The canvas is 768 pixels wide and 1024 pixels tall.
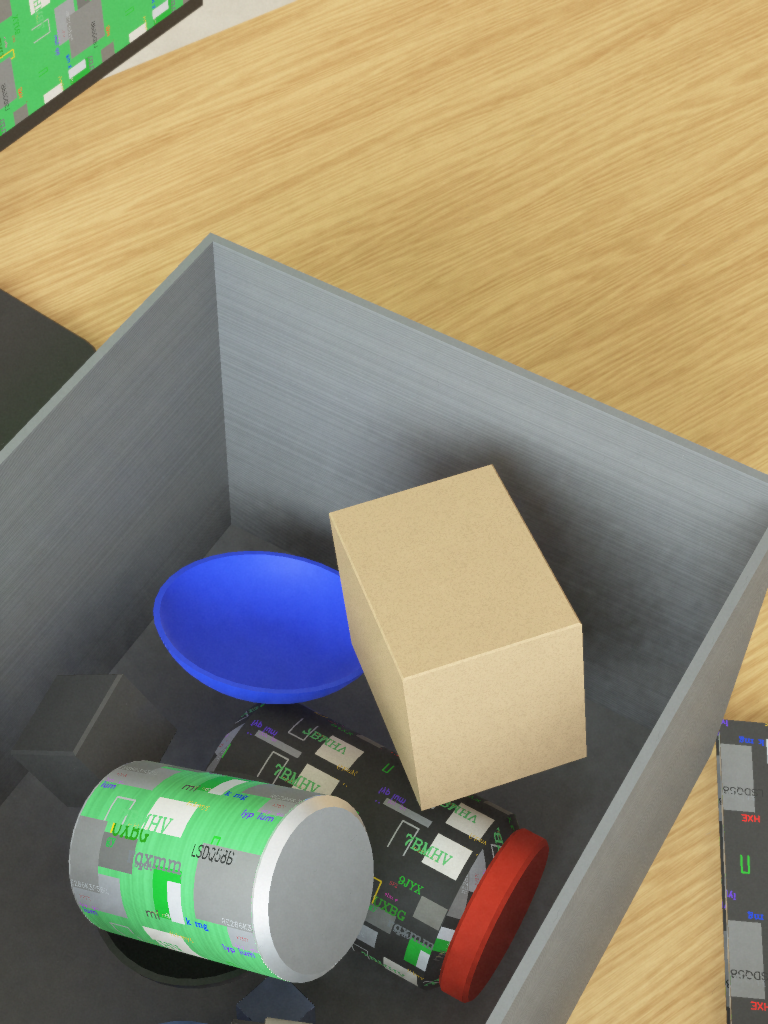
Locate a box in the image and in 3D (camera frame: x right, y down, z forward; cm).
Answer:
[462, 635], at (3.2, 5.0, 70.9)

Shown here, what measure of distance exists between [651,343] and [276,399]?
310mm

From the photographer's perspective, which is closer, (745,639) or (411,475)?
(745,639)

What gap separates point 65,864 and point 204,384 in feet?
0.81

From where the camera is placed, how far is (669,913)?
0.86m

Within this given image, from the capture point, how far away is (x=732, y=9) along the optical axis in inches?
51.85

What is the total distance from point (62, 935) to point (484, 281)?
0.51 meters

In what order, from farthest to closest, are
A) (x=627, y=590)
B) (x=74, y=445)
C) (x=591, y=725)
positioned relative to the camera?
(x=591, y=725)
(x=627, y=590)
(x=74, y=445)

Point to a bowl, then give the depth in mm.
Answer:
(259, 626), 871 mm

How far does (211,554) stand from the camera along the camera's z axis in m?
0.98

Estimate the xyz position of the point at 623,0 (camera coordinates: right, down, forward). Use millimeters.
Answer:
(181, -386, 1320)

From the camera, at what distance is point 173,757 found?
2.955 ft

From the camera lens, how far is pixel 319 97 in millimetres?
1239

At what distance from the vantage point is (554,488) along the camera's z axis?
0.82 metres

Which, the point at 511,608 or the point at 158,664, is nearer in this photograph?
the point at 511,608

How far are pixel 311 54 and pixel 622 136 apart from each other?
23.5 centimetres

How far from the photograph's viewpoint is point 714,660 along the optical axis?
0.72 meters

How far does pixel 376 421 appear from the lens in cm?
85.7

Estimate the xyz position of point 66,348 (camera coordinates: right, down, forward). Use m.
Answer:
(-0.194, -0.100, 1.068)
